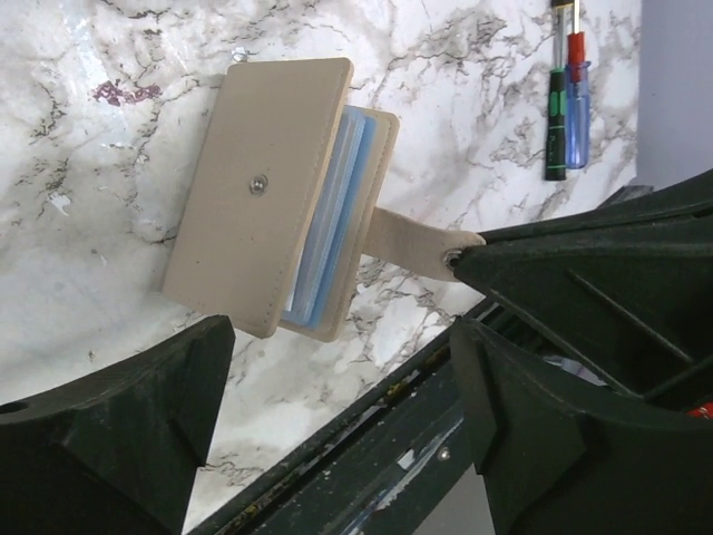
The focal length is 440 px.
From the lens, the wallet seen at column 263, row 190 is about 17.2 cm away.
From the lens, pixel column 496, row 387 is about 11.1 cm away.
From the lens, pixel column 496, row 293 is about 15.6 cm away.
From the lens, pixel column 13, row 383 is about 16.5 cm away.
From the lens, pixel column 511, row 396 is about 9.9 cm away.
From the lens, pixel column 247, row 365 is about 23.3 cm away.
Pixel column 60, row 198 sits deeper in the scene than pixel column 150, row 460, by 6.9 cm.
